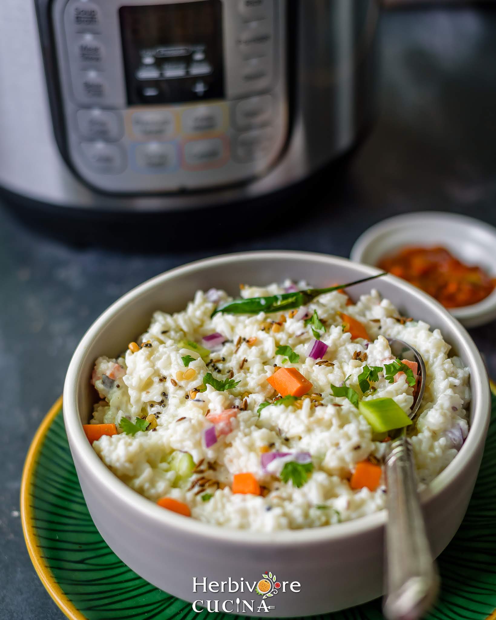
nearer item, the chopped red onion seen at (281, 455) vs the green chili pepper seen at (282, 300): the chopped red onion
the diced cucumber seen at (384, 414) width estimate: 12 mm
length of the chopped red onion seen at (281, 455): 16 mm
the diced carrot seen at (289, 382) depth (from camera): 333 mm
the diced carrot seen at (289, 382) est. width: 10 mm
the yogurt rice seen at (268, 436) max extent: 130 mm
